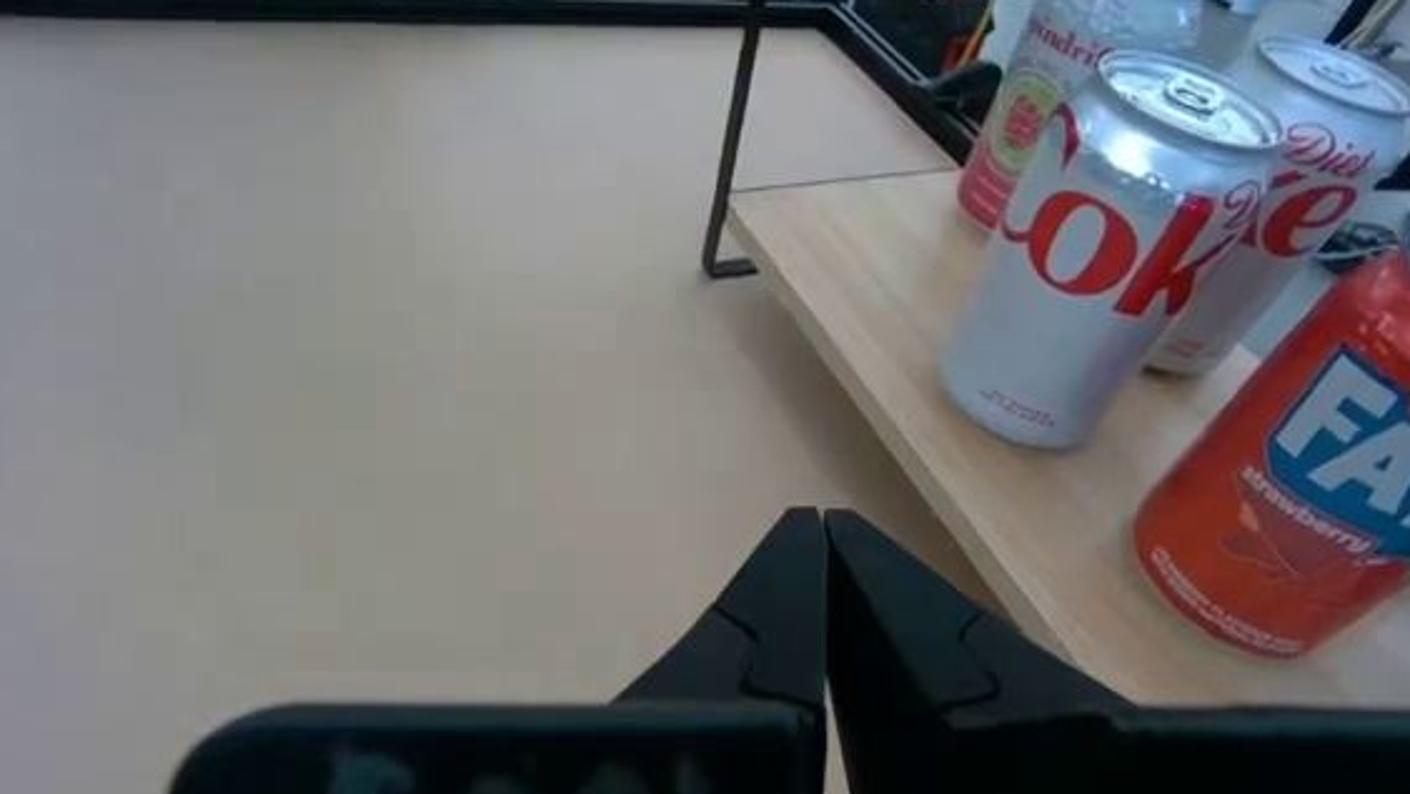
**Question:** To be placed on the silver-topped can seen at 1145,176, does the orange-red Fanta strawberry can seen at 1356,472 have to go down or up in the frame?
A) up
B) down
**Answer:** A

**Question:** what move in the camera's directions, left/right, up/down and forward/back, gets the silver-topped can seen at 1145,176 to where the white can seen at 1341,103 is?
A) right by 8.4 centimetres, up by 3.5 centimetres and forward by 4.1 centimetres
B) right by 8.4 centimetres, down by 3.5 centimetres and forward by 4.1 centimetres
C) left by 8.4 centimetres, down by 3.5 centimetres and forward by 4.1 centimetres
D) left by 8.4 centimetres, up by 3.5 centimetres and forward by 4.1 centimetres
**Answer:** A

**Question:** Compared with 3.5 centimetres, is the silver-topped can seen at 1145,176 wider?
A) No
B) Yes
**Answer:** B

